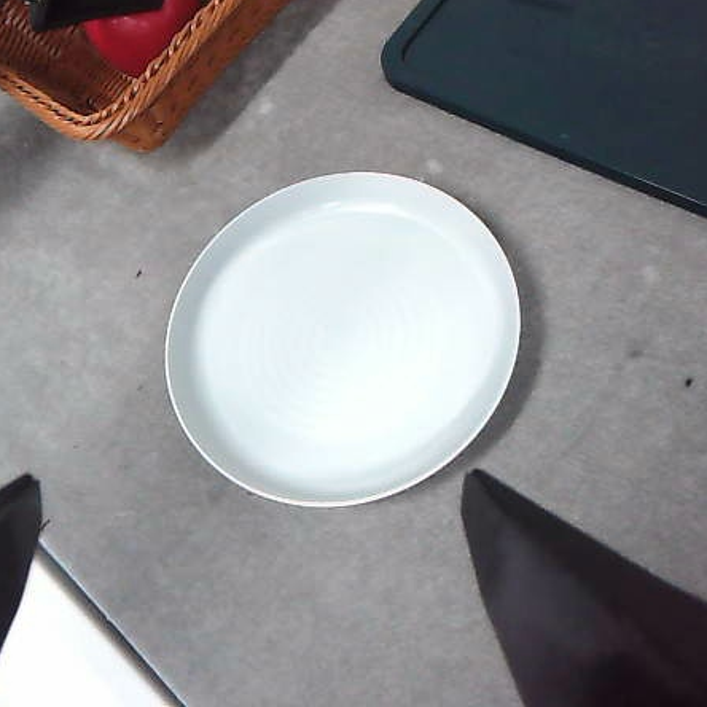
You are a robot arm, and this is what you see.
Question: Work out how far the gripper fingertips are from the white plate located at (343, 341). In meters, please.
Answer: 0.26 meters

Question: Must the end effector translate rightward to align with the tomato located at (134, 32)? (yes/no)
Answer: no

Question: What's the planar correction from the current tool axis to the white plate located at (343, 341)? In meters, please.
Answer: 0.05 meters to the right, 0.07 meters down

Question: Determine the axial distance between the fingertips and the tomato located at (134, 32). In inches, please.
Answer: 16 inches

